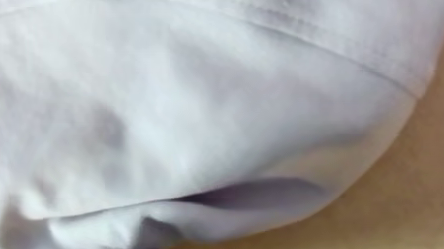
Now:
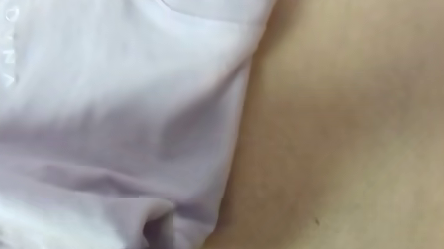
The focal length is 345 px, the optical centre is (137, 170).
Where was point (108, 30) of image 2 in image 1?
out of view
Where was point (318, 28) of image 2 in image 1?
out of view
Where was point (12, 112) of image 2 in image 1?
out of view
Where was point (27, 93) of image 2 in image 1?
out of view
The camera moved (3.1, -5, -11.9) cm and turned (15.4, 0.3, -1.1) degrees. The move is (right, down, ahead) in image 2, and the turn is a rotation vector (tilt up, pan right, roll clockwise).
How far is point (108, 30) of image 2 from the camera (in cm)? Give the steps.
Same point in image 1: out of view, so can't triangulate
Estimated depth: about 17.5 cm
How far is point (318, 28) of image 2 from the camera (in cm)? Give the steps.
Same point in image 1: out of view, so can't triangulate
Estimated depth: about 14.6 cm
